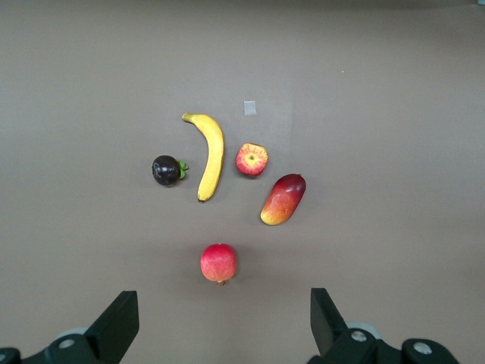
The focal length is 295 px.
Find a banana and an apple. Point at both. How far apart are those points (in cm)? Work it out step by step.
Banana: pixel (212, 155), depth ≈ 60.7 cm
Apple: pixel (252, 158), depth ≈ 58.2 cm
Difference across the image ≈ 8.3 cm
Depth difference = 60.7 - 58.2 = 2.5 cm
Total distance = sqrt(difference across the image^2 + depth difference^2) = sqrt(8.3^2 + 2.5^2) = 8.7 cm
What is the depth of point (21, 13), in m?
0.622
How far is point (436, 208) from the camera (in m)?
0.648
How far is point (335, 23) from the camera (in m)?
0.627
